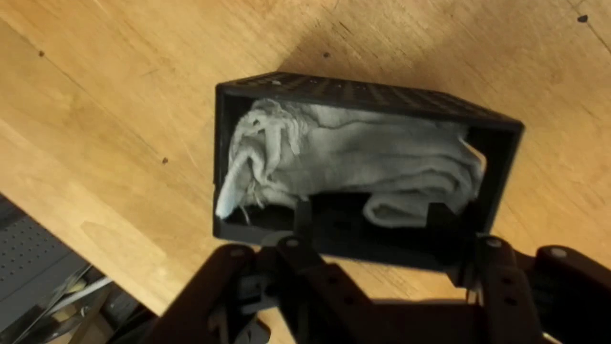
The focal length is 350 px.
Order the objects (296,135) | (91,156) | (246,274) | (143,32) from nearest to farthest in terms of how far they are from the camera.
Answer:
(246,274) < (296,135) < (143,32) < (91,156)

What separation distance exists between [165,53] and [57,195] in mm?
185

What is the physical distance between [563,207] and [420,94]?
0.560 feet

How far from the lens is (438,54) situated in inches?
10.39

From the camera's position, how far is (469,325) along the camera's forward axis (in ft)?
0.285

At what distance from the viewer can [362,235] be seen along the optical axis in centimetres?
18.2

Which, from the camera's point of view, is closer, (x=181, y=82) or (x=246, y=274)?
(x=246, y=274)

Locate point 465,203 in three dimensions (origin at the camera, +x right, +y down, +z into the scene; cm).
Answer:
(8.5, 1.6, 18.7)

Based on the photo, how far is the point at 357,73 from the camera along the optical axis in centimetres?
27.5

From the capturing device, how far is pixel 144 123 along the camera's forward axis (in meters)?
0.309

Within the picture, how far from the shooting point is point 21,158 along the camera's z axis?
1.100 ft

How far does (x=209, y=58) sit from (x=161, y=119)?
70 millimetres

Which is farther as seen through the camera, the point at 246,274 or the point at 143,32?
the point at 143,32

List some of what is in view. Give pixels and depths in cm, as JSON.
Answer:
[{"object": "towel", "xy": [382, 152], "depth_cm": 20.1}]

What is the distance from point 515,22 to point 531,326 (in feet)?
0.809

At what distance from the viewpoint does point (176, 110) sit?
0.302 m

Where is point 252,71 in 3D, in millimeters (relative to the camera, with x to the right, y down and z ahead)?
(-44, -83, 284)

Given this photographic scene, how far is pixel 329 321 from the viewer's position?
0.274 ft
